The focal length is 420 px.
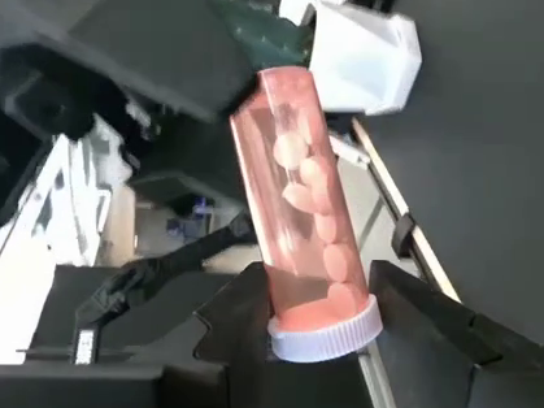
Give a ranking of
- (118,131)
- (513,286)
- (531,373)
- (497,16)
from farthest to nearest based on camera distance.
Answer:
1. (497,16)
2. (513,286)
3. (118,131)
4. (531,373)

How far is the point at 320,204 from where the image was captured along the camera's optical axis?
9.4cm

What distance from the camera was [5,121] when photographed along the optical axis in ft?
0.493

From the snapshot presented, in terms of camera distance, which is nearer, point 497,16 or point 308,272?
point 308,272

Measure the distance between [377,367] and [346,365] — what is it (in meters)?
0.173

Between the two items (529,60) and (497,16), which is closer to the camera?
(529,60)

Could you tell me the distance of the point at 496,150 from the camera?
0.383 metres

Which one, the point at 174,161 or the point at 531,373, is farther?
the point at 174,161

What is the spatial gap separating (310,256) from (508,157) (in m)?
0.346

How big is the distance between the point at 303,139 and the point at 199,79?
0.027 metres

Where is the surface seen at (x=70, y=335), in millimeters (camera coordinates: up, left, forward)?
(-642, 981, 2045)

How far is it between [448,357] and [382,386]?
2.361 m

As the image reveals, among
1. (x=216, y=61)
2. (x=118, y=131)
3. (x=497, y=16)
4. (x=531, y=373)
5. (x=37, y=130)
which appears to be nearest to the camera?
(x=531, y=373)

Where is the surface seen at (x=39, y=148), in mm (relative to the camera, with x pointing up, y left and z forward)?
(21, 89, 161)

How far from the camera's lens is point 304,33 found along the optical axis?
0.525m

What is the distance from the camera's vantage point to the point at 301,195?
0.307 feet

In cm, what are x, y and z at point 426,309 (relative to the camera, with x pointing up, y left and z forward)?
(-1.9, -2.8, 7.4)

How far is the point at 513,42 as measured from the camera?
37.2 cm

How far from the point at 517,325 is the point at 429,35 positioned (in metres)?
0.345

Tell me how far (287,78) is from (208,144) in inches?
2.39

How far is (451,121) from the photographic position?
1.486 feet

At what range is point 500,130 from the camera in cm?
38.0

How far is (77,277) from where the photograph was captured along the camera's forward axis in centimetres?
234.5
